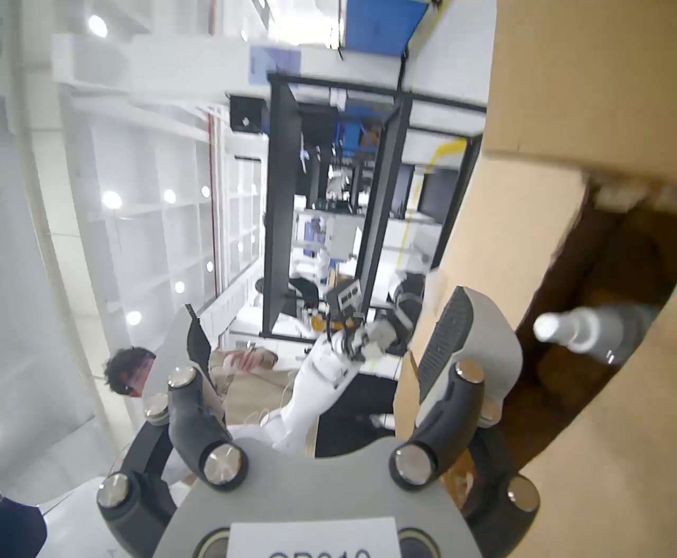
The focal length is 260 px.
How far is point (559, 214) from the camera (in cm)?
12.2
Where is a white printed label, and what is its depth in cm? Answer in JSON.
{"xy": [356, 537], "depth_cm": 4.6}
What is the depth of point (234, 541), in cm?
4.6
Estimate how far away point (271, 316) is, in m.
0.833
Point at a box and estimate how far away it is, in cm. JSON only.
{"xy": [584, 86], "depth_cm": 9.4}
